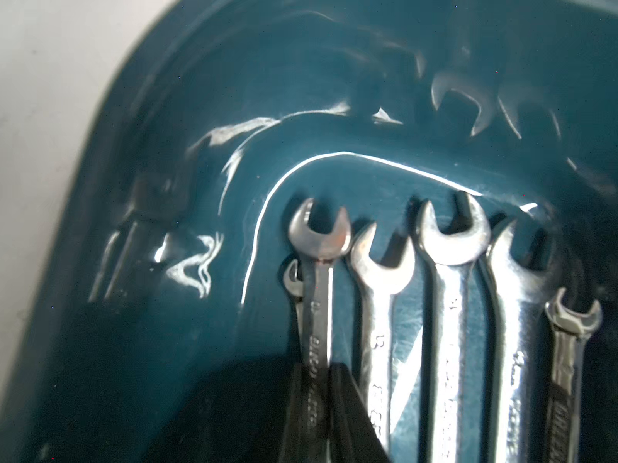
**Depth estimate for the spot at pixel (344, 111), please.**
Roughly 8.9 cm.

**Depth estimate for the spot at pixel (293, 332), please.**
The depth is 9.9 cm.

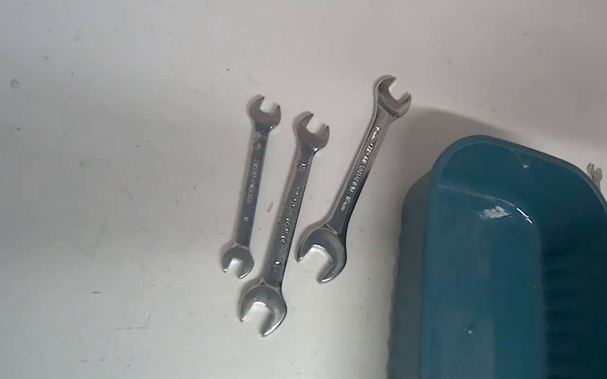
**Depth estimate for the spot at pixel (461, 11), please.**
Roughly 35.6 cm.

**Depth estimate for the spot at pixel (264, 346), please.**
The depth is 24.1 cm.

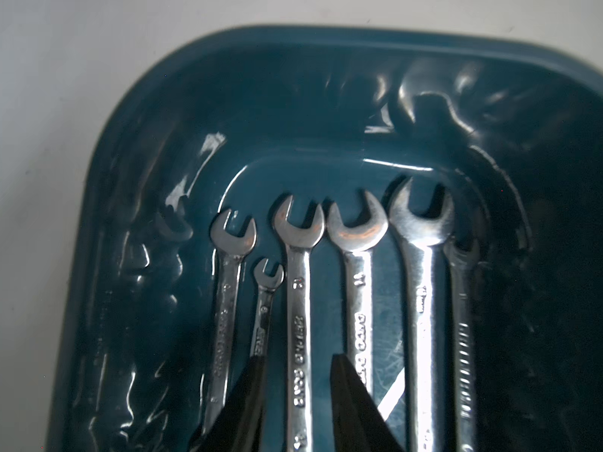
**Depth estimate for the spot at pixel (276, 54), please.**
Roughly 7.3 cm.

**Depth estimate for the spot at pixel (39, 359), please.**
The depth is 13.4 cm.

